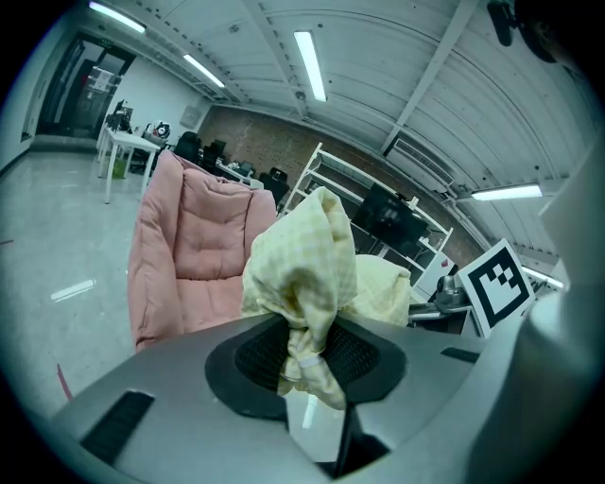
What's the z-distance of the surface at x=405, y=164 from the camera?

~7.5 feet

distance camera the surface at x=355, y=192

~9.6 feet

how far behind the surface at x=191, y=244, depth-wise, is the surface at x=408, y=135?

~4.0 feet

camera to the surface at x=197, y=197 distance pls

~1.7 feet

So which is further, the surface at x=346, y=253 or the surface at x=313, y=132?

the surface at x=313, y=132

